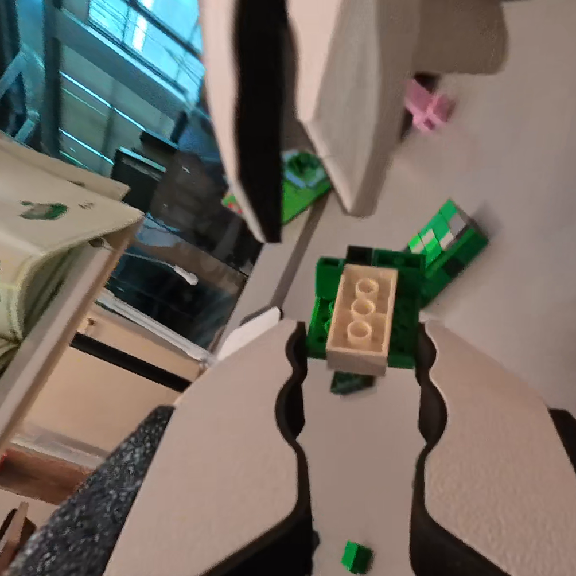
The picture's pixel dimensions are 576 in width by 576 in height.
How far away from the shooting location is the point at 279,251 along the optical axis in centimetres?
59.6

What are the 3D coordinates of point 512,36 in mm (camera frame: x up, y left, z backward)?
(165, -155, -320)

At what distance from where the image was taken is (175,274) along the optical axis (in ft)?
13.951

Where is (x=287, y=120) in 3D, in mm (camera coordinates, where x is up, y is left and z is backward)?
(49, -2, -155)

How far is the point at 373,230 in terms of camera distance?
0.358 m

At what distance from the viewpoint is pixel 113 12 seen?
18.644ft

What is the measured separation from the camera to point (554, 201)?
19.4cm

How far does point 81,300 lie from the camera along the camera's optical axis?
429 mm

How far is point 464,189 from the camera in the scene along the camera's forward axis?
0.269 m

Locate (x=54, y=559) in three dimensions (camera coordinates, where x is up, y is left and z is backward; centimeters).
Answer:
(-3.9, 3.2, -6.5)

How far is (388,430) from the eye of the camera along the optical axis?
0.687 ft

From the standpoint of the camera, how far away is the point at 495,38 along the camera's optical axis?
118 mm
